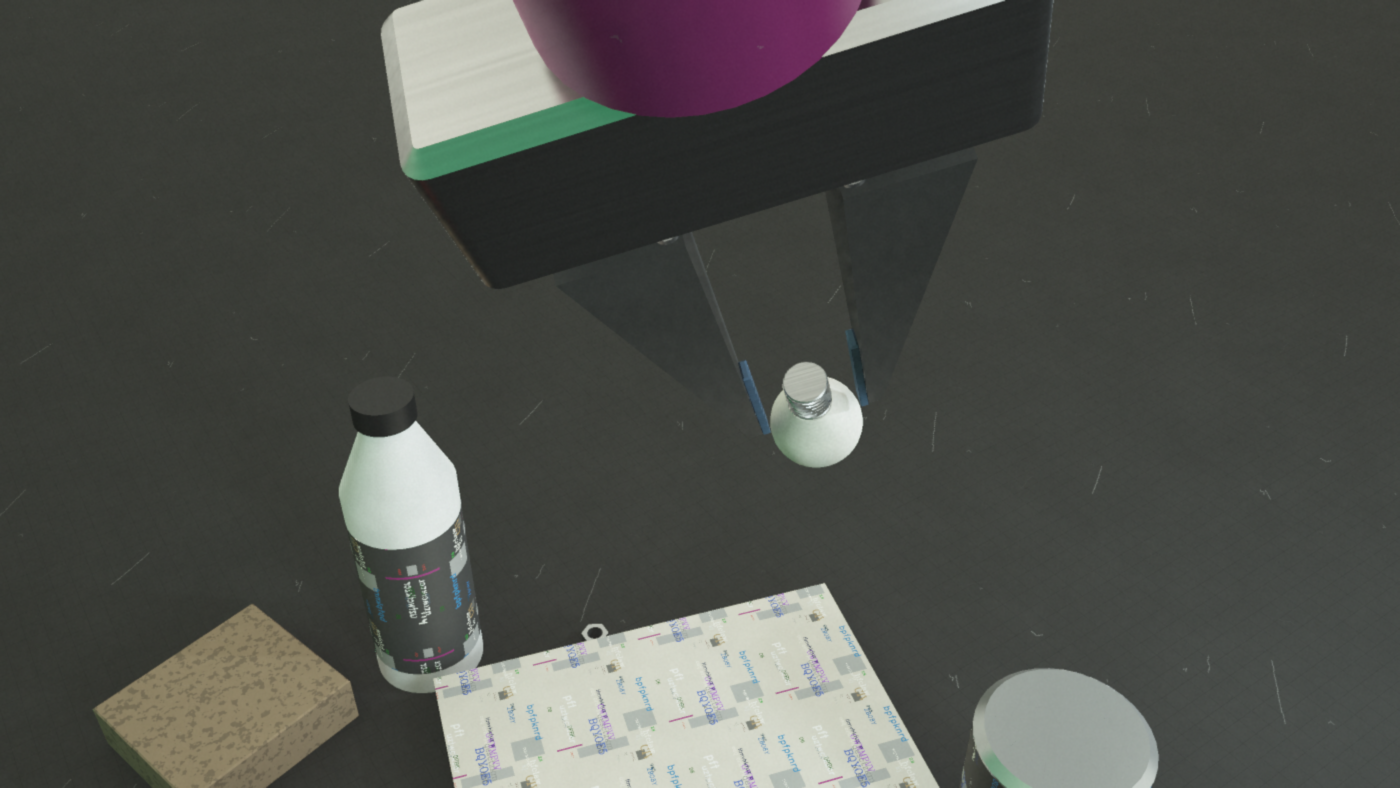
> I'd like to know the distance between the bottle seen at (408,541) and the box seen at (228,708). [millimeters]
roughly 129mm
> If I'm looking through this camera, how far away is the bulb seen at (815,417) (millimeters)?
Close to 327mm.
> quick q: point (1196,181) farther from cam than point (381,456)?
Yep.
> How far from the camera would you say the bottle seen at (408,541) is (millimeters)?
Somewhere near 601mm.
> What depth would a depth sensor at the camera report for the box seen at (228,708) (millimeters)?
The depth is 622mm.
